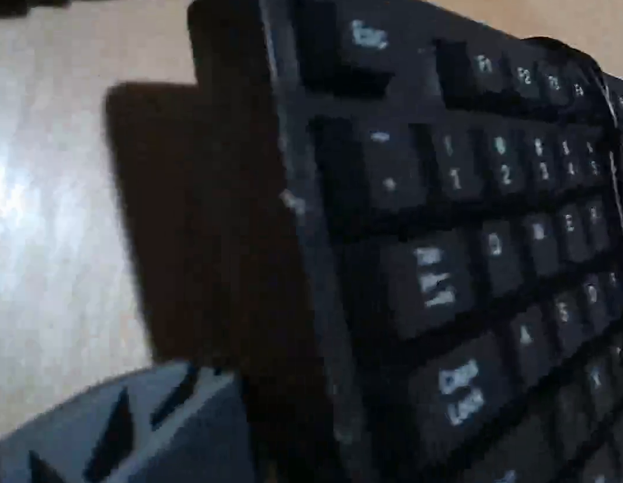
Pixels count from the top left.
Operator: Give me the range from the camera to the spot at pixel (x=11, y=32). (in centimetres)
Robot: 10 centimetres
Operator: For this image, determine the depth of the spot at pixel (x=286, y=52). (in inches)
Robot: 3 inches
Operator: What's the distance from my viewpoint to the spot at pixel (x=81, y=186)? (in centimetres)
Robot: 11 centimetres
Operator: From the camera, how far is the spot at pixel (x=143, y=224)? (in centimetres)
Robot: 11 centimetres
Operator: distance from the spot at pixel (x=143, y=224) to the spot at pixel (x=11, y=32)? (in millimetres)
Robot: 41 millimetres
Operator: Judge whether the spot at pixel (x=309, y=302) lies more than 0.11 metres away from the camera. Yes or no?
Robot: no
